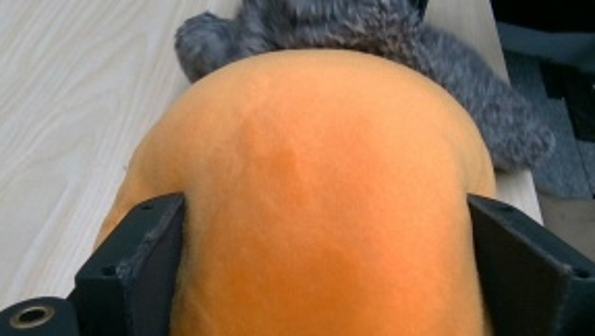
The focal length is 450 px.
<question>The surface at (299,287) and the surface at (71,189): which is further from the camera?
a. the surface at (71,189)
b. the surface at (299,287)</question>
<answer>a</answer>
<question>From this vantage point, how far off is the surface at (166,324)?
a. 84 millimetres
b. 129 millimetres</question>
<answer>a</answer>
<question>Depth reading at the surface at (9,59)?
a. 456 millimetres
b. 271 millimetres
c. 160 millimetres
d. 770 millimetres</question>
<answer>b</answer>
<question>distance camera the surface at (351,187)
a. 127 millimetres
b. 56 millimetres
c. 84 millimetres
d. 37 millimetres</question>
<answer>c</answer>
